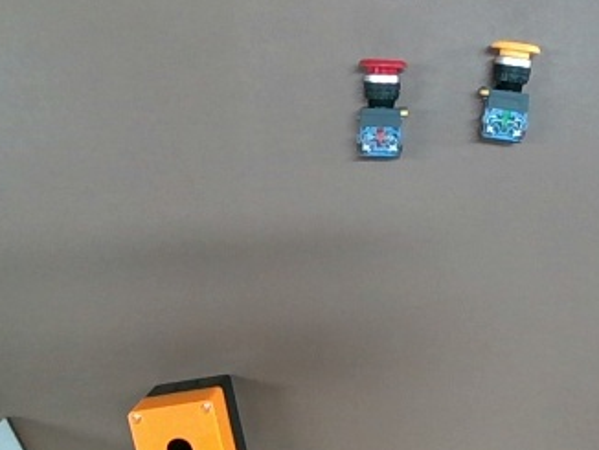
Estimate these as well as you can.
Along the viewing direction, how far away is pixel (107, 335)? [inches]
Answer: 25.6 in
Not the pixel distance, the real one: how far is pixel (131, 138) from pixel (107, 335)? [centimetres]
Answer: 17.5 cm
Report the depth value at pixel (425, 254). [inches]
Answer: 23.6 in
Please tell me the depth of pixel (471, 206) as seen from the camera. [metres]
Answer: 0.588 m
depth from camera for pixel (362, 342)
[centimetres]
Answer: 61.8 cm
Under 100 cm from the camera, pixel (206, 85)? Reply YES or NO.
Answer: YES
